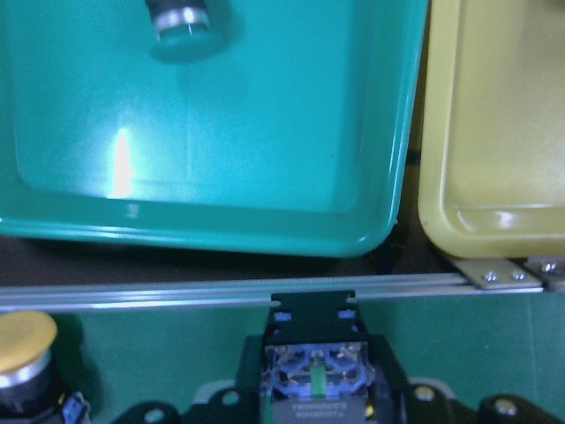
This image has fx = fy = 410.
closer to camera: the point at column 180, row 380 or the point at column 457, row 166?

The point at column 180, row 380.

If I'm looking through this camera, how far away is the point at column 333, row 305? Report lengths in centimeters. Roughly is fine. Say it as you would aloud.

Seventeen centimetres.

I'd like the distance from the camera to the point at column 59, row 408. Report lengths in centimeters. Roughly is fine. Say it as you would aloud.

Twenty-one centimetres.

How far is the point at column 19, row 293 from where the picture was taken? Report lengths in centimeters. Roughly is fine. Say it as you would aloud.

Twenty-two centimetres.

Straight-line distance, the point at column 320, row 147 to the point at column 180, row 380? Report lengths in centimeters. Roughly is fine. Say it as you would aloud.

Sixteen centimetres.

Give the depth of the point at column 183, row 36 relative to the camera. Report lengths in centimeters. Roughly is fine. Say it as you would aloud.

Twenty-three centimetres.

What's the as-the-crow-flies distance from the point at column 19, row 293 to the point at column 59, row 408? Report lengths in centimeters. Roughly is fine. Say it as you would aloud.

Six centimetres.

Say the depth of the point at column 320, row 147. Report lengths in centimeters. Roughly is fine. Say it as you would aloud.

Twenty-six centimetres.

